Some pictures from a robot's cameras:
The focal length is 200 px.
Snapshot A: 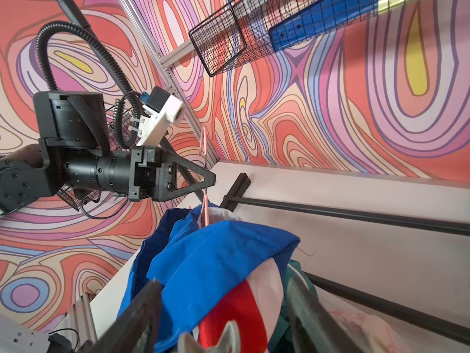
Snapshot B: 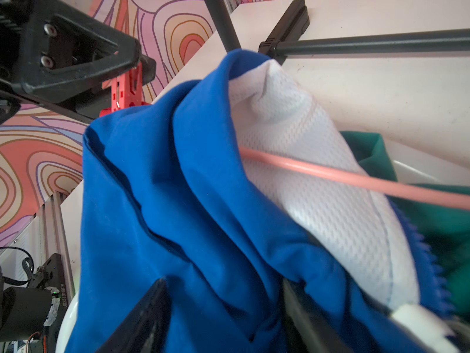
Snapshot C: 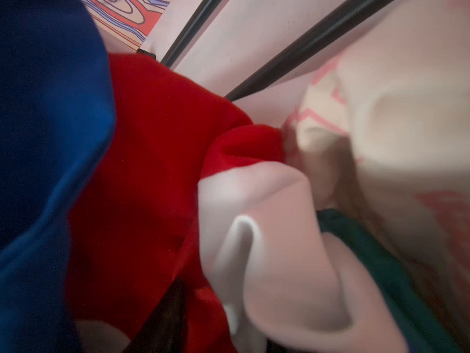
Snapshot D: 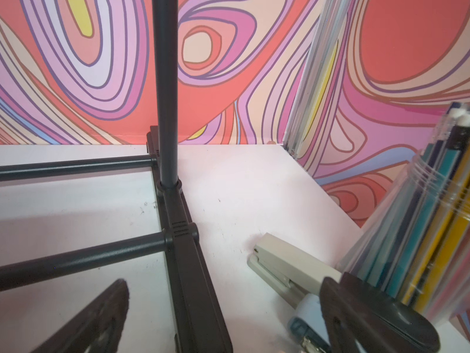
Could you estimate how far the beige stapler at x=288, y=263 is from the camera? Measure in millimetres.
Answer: 195 millimeters
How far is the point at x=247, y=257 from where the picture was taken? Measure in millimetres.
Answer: 238 millimeters
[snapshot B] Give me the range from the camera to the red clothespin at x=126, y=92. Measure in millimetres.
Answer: 150 millimeters
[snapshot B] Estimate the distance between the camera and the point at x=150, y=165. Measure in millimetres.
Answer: 90 millimeters
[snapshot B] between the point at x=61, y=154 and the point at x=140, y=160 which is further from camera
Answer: The point at x=61, y=154
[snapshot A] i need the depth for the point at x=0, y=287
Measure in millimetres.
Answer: 545 millimeters
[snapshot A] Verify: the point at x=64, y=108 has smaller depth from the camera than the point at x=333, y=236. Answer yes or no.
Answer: Yes
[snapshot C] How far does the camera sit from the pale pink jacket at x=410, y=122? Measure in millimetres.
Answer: 51 millimeters
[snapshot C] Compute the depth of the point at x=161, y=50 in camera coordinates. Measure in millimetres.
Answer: 466 millimeters
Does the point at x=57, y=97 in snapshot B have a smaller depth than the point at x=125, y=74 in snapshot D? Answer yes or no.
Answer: Yes
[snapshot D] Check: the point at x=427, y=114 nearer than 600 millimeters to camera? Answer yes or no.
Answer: Yes
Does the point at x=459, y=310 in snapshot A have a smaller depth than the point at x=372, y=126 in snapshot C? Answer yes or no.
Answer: No
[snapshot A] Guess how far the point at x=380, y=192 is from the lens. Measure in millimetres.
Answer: 490 millimeters
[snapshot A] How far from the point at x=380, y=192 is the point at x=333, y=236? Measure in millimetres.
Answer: 158 millimeters
